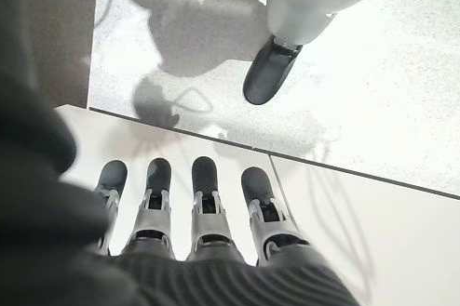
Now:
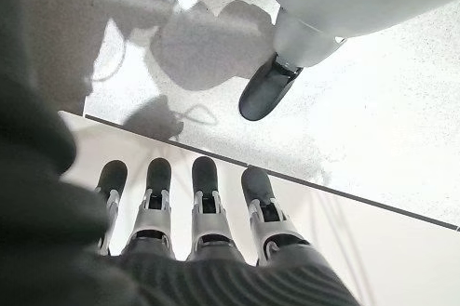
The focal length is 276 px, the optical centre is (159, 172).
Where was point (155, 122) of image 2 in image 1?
[159, 111]
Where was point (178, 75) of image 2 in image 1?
[180, 62]
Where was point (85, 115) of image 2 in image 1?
[89, 108]
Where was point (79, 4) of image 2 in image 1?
out of view
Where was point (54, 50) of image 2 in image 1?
[54, 44]
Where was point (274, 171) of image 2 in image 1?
[279, 153]
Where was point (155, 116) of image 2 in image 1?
[158, 106]
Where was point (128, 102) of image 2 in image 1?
[131, 92]
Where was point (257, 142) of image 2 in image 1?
[261, 125]
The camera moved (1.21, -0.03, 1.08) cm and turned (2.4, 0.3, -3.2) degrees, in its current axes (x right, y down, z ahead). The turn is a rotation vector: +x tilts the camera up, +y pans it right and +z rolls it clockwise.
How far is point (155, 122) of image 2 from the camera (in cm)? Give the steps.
In image 1: (159, 111)
Lens distortion: small
With the camera's turn undone = (159, 111) rotated by (-2.4, -0.3, 3.2) degrees = (161, 123)
Parallax in x = 161 - 155 = 6 px, too small to triangulate
Depth by eye ≈ 57.1 cm
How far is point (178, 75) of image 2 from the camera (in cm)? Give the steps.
In image 1: (180, 62)
Lens distortion: small
With the camera's turn undone = (180, 62) rotated by (-2.4, -0.3, 3.2) degrees = (184, 76)
Parallax in x = 184 - 178 = 6 px, too small to triangulate
Depth by eye ≈ 53.4 cm
